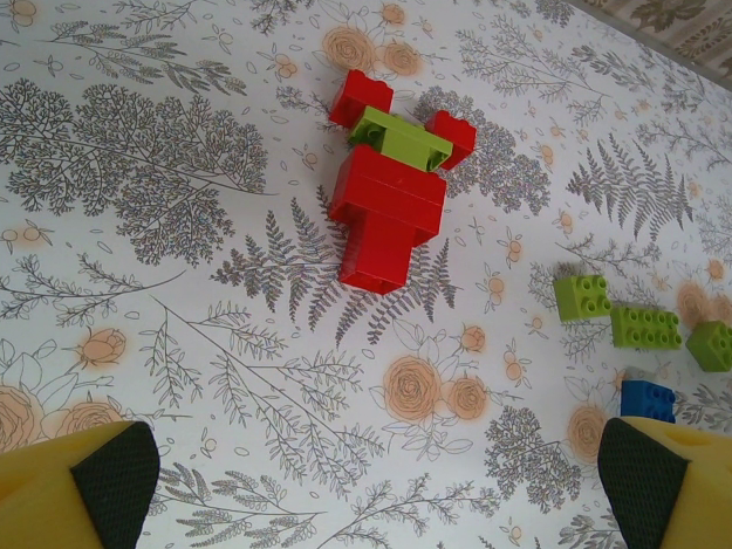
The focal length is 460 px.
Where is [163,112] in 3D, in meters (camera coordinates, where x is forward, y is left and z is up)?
(0.267, 0.119, 0.095)

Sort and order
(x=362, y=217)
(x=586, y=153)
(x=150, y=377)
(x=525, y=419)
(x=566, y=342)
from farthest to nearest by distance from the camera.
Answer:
1. (x=586, y=153)
2. (x=566, y=342)
3. (x=525, y=419)
4. (x=362, y=217)
5. (x=150, y=377)

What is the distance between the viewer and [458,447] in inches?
11.40

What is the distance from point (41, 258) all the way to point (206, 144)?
0.351 feet

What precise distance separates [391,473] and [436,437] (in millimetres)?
36

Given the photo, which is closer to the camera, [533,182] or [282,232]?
[282,232]

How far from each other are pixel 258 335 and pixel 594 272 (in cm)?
27.1

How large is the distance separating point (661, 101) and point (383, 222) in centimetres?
37.2

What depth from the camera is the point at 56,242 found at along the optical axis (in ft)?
0.763

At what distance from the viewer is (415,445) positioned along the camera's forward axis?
0.917 ft

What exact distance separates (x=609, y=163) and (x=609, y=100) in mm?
69

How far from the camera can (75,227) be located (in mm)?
237

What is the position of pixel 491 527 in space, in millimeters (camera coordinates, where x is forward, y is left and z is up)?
(286, -79, -160)

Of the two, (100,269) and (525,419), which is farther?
(525,419)

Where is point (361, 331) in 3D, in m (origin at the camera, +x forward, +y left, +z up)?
(0.283, 0.003, -0.035)

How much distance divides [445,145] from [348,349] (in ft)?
0.477

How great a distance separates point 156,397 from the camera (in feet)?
0.767

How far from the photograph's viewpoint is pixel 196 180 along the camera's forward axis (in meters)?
0.266

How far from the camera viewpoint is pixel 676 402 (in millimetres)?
370

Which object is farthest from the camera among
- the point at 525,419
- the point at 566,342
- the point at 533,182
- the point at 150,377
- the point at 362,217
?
the point at 533,182

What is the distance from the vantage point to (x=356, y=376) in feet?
0.904

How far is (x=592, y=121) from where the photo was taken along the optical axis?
1.339 feet
